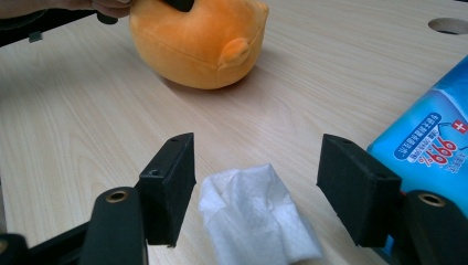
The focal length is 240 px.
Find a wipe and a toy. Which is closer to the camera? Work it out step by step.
Wipe: at (261, 233), depth ≈ 12.7 cm
Toy: at (199, 44), depth ≈ 22.1 cm
Comparison: 12.7 < 22.1
Closer to the camera: wipe
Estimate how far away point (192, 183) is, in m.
0.100
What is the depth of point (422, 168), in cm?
11.3
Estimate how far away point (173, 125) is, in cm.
24.8
